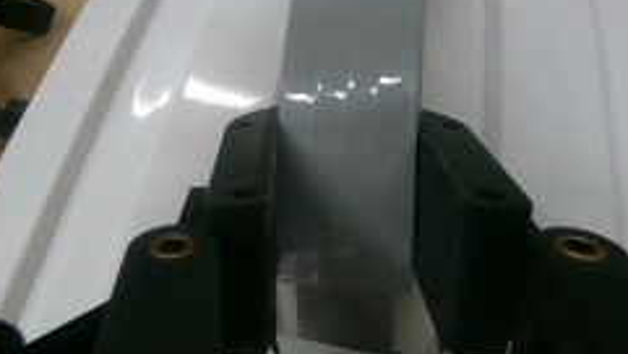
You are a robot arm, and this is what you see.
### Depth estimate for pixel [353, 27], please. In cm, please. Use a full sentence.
Relative to the camera, pixel [353, 27] sits at a depth of 13.3 cm.

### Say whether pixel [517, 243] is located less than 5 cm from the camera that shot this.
no

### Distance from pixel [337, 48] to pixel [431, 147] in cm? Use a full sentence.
Taking depth into account, pixel [431, 147] and pixel [337, 48] are 4.3 cm apart.

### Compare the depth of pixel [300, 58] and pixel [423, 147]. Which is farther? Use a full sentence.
Measured from the camera, the farther of pixel [300, 58] and pixel [423, 147] is pixel [300, 58].

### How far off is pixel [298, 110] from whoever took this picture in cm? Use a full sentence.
The camera sees pixel [298, 110] at a depth of 12.4 cm.

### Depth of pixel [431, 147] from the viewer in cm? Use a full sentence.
Looking through the camera, pixel [431, 147] is about 9.9 cm away.

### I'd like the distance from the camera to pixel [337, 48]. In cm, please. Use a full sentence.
The camera's distance to pixel [337, 48] comes out to 13.1 cm.

